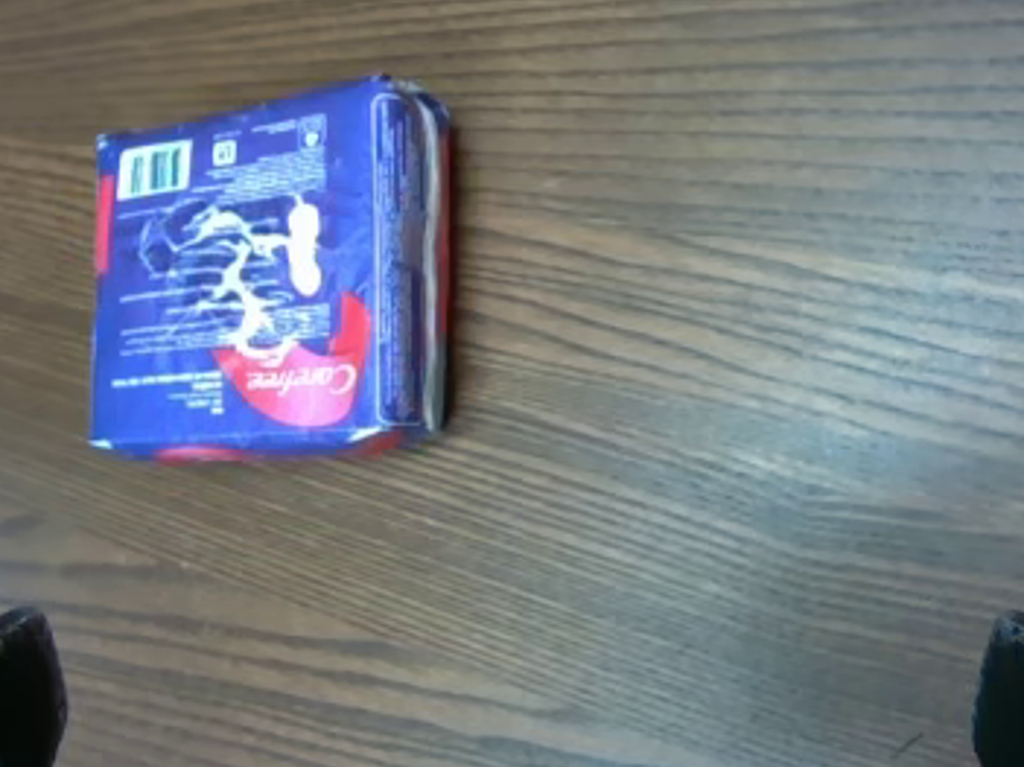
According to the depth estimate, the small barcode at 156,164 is 33.6 cm from the camera.
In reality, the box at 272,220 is 12.7 cm wide.
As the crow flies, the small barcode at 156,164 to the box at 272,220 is 5.7 cm.
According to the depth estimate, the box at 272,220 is 31.3 cm from the camera.
